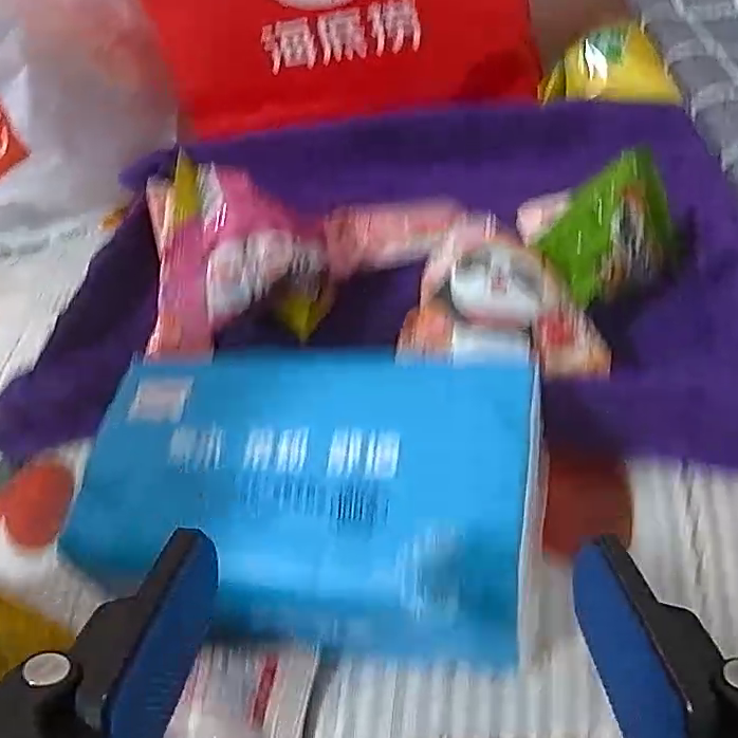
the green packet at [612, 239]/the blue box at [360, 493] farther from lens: green packet
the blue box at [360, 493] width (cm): 9.4
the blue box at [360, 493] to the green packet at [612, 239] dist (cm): 14.3
